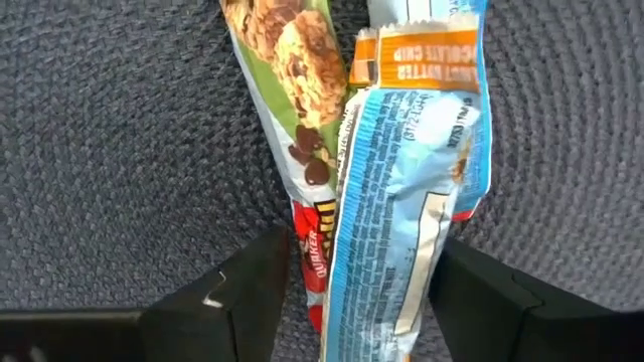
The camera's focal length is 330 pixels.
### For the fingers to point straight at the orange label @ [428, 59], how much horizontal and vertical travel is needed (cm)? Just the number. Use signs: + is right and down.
[1.4, -5.7]

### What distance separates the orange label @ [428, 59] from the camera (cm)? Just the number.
7.5

